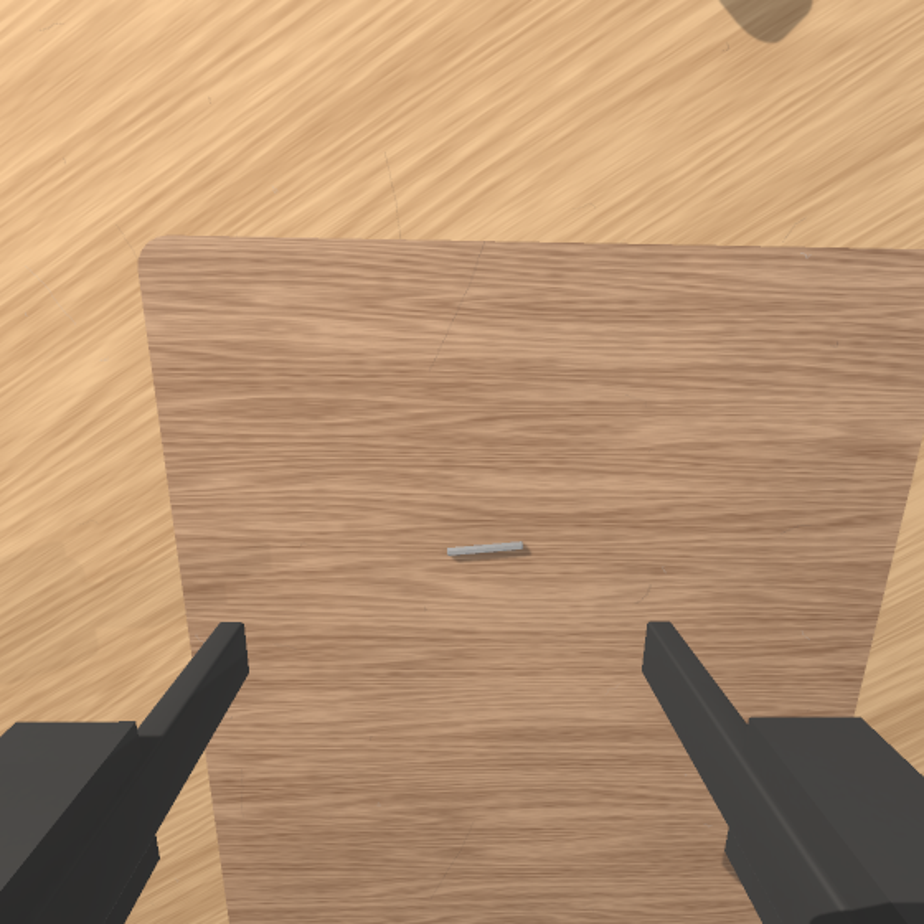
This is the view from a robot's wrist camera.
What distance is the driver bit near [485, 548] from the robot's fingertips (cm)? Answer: About 13.0 centimeters
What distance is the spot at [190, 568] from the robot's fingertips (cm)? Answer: About 17.8 centimeters
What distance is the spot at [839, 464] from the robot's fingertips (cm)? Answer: About 21.6 centimeters
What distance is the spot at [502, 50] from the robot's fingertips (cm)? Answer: About 20.2 centimeters
